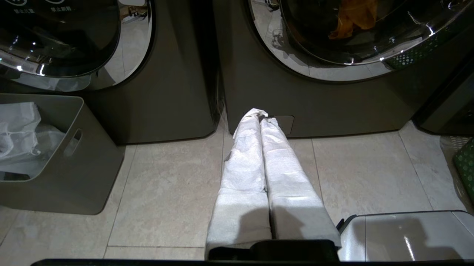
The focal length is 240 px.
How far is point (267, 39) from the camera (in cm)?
57.6
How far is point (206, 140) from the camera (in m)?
0.954
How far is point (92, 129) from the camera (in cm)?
72.0
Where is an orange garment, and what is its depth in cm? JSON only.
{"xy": [349, 17], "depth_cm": 65.7}
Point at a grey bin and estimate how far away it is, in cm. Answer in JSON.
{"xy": [69, 188], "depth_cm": 64.8}
